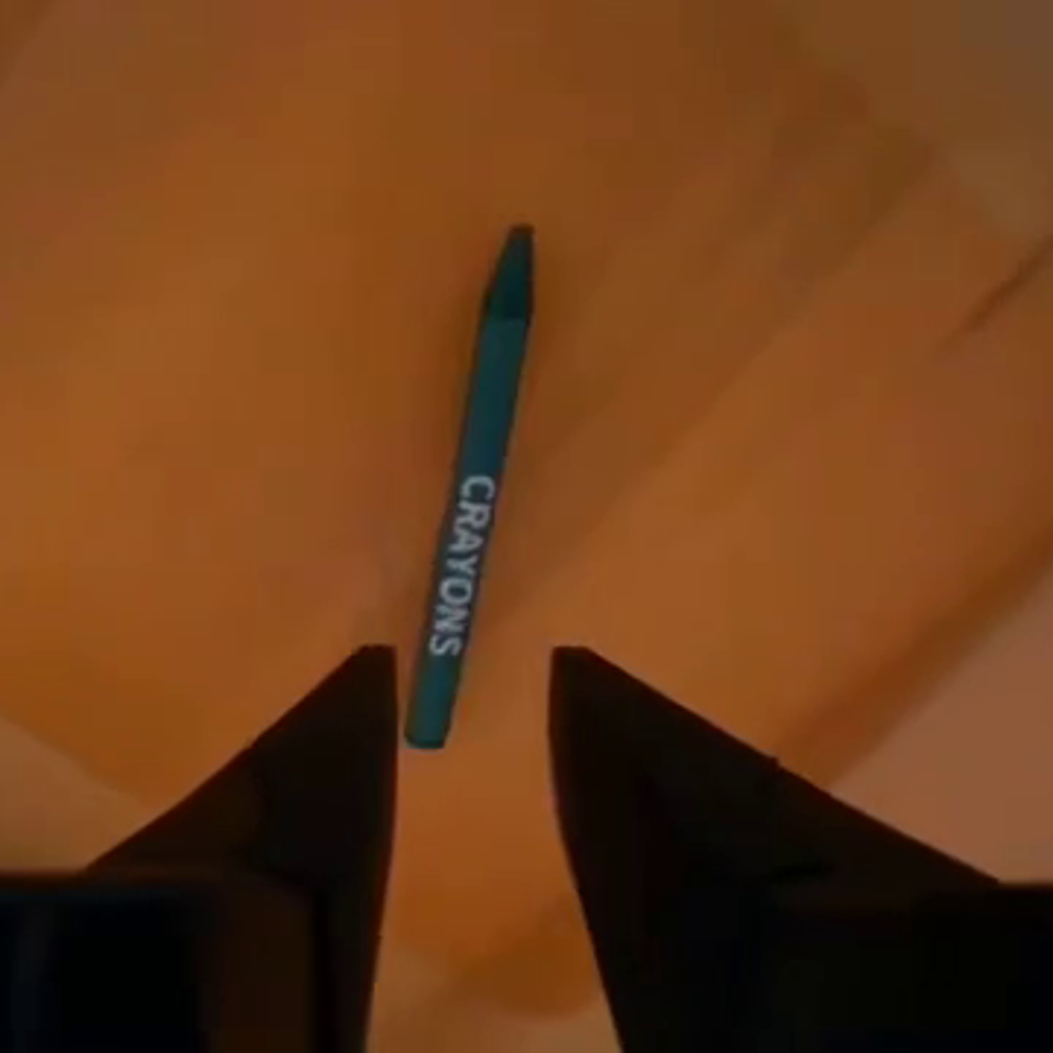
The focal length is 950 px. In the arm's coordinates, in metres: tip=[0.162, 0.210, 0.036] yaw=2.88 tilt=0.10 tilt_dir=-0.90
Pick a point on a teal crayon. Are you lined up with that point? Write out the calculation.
Teal crayon: at (472, 507)
Where the gripper would land: (490, 571)
Offset right in the image: about -0.003 m
Offset up in the image: about 0.012 m
Image right, in the arm's axes = (cos(yaw), sin(yaw)) = (cos(2.88), sin(2.88)) = (-0.966, 0.259)
Image up, in the arm's axes = (-sin(yaw), cos(yaw)) = (-0.259, -0.966)
Move = offset right * image right + offset up * image up = -0.003 * (-0.966, 0.259) + 0.012 * (-0.259, -0.966) = (0.000, -0.012) m
New position = tip + move = (0.162, 0.210) + (0.000, -0.012) = (0.162, 0.198) m
Length of the move = sqrt(0.000^2 + (-0.012)^2) = 0.012 m
Lined up (within 0.02 m)? 0.012 < 0.02, so yes
